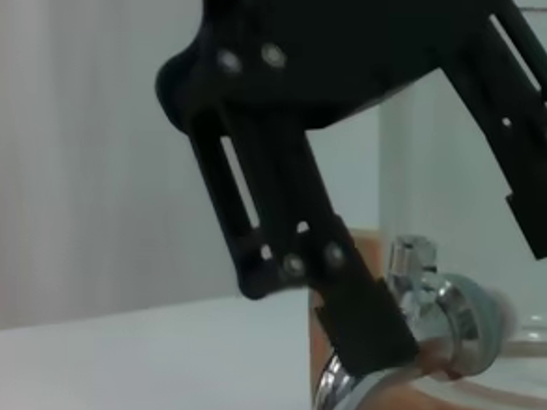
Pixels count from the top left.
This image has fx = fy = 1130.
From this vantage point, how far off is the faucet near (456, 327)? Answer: It's about 36.0 centimeters away.
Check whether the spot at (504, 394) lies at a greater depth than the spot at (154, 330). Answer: no
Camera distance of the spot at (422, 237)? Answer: It's roughly 35.9 centimeters from the lens.
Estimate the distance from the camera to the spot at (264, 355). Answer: Maybe 78.9 centimeters.
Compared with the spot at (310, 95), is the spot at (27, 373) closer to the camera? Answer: no
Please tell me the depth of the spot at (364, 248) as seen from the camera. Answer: Roughly 45.0 centimeters.
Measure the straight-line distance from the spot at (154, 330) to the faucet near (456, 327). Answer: It comes to 50.7 centimeters.
